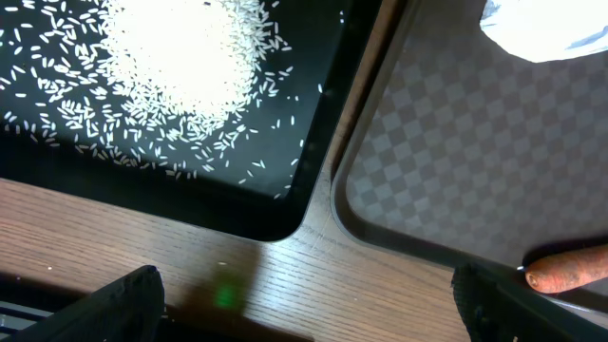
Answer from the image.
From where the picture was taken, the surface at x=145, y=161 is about 22 centimetres away.
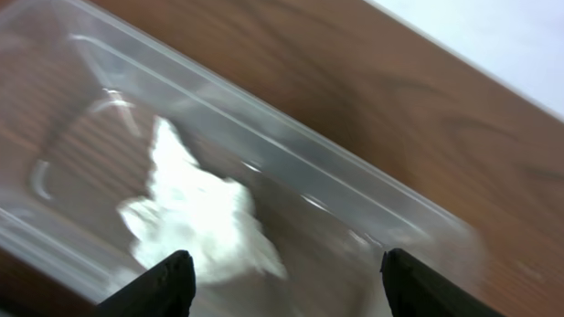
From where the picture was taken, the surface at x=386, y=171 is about 30 centimetres away.
